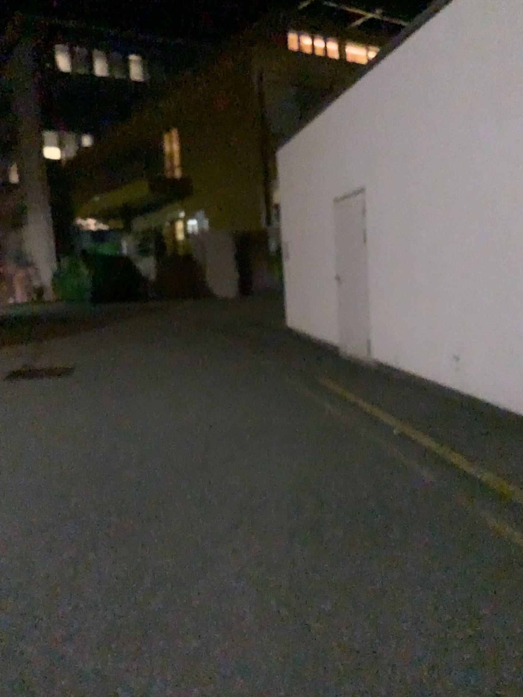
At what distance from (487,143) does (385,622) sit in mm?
3673

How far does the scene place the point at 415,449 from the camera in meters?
4.28

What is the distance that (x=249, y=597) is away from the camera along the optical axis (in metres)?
2.51

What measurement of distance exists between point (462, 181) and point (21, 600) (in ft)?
14.1

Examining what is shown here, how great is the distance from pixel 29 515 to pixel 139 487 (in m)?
0.66

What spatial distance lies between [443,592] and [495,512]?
2.91ft

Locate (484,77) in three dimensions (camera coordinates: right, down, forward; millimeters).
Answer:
(1719, -2096, 4616)

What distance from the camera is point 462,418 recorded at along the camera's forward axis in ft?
16.2

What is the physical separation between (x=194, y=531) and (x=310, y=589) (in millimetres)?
786

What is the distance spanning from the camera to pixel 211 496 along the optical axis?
3.57m

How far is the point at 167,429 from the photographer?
4974 millimetres

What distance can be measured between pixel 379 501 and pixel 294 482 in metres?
0.57

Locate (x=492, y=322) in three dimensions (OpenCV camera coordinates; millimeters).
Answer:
(1840, -209, 4784)

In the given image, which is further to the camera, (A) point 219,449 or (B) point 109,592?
(A) point 219,449

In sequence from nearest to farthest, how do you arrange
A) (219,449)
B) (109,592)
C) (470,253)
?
(109,592), (219,449), (470,253)

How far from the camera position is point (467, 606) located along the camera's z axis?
2422mm

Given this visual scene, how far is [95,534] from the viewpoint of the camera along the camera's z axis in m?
3.14

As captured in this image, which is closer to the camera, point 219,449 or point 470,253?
point 219,449

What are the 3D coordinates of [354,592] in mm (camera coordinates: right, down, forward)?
(392, 1026, 2537)

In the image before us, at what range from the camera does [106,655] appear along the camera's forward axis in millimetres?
2188

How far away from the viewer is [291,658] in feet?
7.01

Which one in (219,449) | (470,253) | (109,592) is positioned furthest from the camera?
(470,253)
